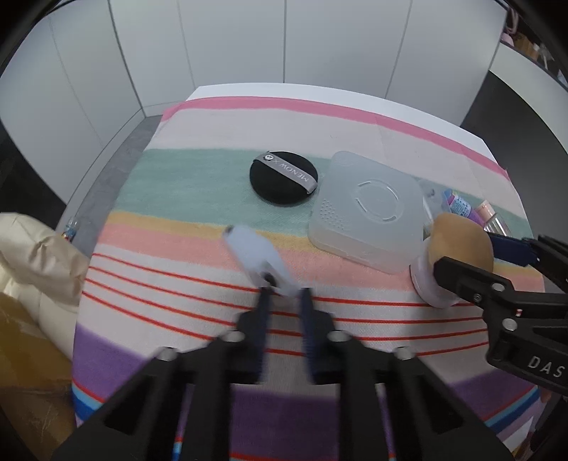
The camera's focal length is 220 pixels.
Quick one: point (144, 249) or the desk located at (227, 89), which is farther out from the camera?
The desk located at (227, 89).
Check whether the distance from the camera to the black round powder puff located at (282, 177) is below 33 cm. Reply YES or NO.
YES.
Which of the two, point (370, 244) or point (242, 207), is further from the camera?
Point (242, 207).
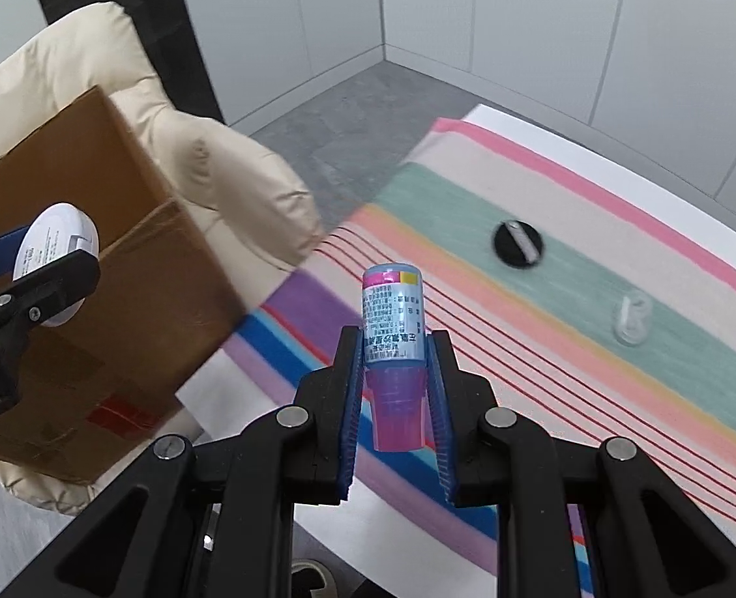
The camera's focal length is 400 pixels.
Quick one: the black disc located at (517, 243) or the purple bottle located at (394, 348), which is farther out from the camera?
The black disc.
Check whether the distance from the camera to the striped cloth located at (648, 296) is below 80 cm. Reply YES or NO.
YES.
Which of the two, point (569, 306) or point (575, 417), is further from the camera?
Point (569, 306).
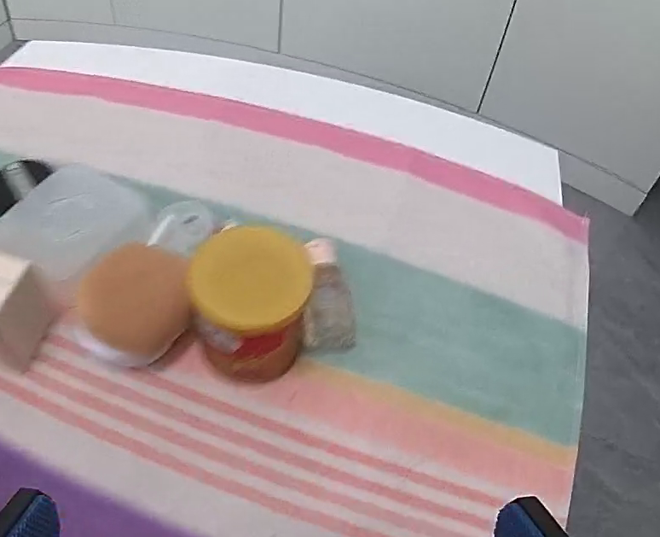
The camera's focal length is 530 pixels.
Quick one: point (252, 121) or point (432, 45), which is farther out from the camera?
Point (432, 45).
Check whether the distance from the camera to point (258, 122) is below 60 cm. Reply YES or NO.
YES.
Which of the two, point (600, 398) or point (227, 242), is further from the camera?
Point (600, 398).
